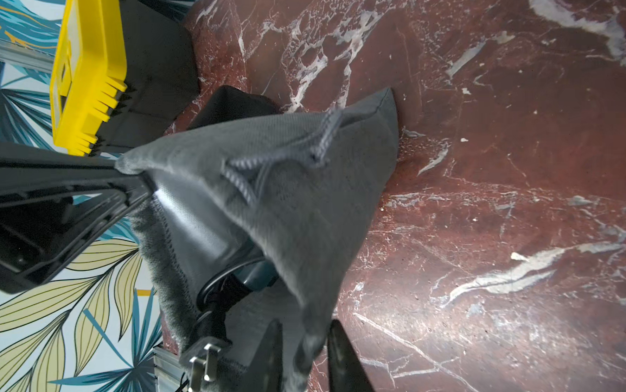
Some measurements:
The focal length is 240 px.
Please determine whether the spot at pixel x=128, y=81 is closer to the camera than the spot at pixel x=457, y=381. no
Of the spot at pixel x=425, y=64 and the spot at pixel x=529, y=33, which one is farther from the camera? the spot at pixel x=425, y=64
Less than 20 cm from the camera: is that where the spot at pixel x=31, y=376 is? no
